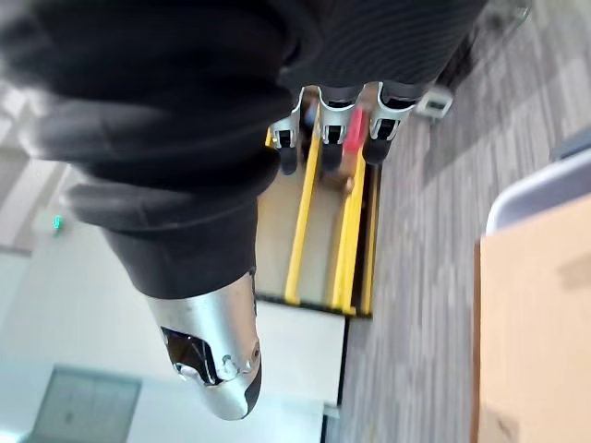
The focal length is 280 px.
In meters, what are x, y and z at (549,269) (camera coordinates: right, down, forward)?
(0.209, 0.030, 0.223)

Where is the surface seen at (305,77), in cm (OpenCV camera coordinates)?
(0.5, -4.4, 8.1)

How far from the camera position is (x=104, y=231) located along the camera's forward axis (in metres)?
0.066

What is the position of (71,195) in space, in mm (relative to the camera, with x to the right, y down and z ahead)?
(-47, -8, 61)

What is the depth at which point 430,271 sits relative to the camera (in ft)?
4.292

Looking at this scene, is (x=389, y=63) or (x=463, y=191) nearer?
(x=389, y=63)

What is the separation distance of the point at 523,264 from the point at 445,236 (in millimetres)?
1114

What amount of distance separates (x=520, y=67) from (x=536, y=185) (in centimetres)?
103.9

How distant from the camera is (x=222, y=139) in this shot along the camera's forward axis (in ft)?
0.172

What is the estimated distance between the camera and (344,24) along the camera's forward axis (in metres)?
0.065

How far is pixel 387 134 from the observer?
15.2cm

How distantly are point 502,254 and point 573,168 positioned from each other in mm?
104

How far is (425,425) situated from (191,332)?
140.6 centimetres

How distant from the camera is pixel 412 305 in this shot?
4.595 ft

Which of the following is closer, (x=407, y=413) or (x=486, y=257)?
(x=486, y=257)

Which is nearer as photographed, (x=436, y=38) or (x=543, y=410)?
(x=436, y=38)

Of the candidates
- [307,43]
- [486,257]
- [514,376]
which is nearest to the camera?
[307,43]

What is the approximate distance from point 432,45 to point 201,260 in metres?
0.087

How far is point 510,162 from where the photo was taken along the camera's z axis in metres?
0.967

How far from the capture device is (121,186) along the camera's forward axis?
0.056 metres

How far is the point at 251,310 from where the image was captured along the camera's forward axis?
106 mm

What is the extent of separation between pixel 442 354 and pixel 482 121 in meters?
0.958

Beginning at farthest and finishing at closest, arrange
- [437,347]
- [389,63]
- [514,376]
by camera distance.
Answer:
1. [437,347]
2. [514,376]
3. [389,63]
